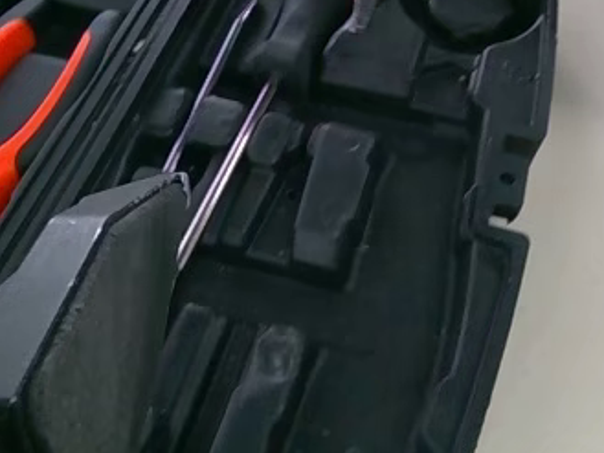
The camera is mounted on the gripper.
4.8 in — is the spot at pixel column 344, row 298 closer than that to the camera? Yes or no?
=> No.
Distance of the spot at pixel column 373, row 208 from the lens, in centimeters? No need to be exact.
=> 24 cm.
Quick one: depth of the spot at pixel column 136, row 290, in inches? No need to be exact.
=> 3 in.
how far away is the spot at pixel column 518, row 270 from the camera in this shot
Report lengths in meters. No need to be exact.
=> 0.21 m.
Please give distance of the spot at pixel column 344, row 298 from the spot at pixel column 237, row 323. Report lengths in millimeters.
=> 33 mm.
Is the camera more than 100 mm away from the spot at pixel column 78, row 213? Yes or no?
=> No.
